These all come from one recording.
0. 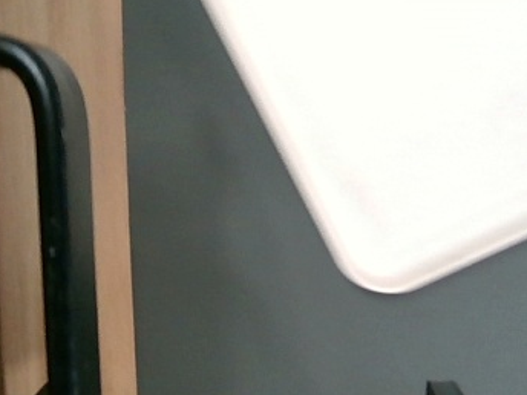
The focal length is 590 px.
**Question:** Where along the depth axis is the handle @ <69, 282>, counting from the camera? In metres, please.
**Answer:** 0.127

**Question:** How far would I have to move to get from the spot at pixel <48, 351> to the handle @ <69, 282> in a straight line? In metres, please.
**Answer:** 0.016

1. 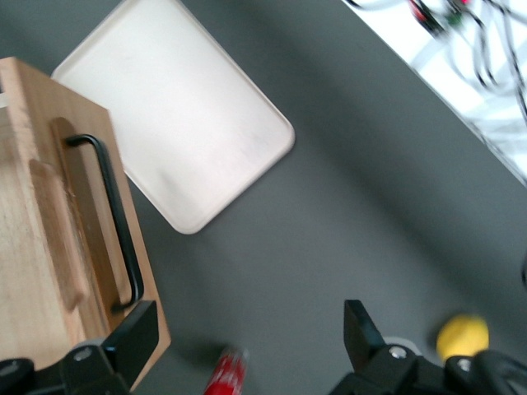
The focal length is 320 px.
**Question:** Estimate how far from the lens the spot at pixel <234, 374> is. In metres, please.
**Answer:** 0.477

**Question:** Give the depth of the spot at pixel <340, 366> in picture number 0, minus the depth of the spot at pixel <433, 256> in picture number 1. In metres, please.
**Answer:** -0.129

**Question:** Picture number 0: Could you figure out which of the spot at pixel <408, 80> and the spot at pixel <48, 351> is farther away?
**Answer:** spot at pixel <408, 80>

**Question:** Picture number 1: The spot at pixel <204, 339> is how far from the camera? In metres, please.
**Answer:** 0.562

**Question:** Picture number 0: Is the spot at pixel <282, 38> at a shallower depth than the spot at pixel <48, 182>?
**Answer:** no

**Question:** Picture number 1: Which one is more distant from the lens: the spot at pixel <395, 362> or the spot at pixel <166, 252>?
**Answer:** spot at pixel <166, 252>

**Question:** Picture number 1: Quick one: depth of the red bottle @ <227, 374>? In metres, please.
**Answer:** 0.471

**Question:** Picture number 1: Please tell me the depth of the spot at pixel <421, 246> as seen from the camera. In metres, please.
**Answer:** 0.530

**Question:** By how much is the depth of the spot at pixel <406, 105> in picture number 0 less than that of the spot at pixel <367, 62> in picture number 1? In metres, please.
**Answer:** 0.158

